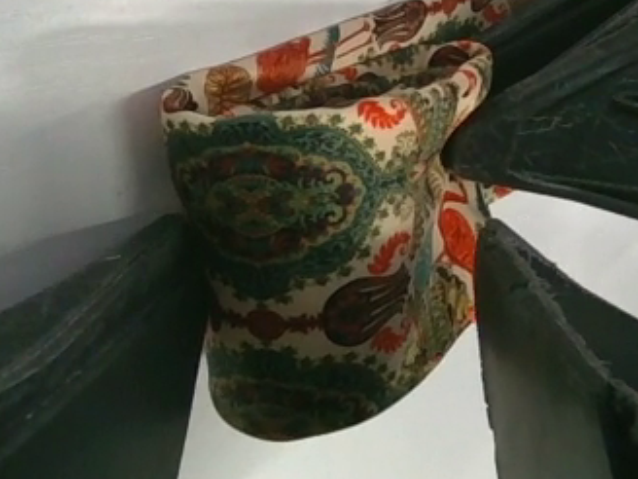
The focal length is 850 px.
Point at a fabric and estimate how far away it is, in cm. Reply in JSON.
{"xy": [333, 219], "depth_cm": 12.5}
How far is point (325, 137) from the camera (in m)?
0.12
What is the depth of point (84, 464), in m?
0.09
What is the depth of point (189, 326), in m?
0.13
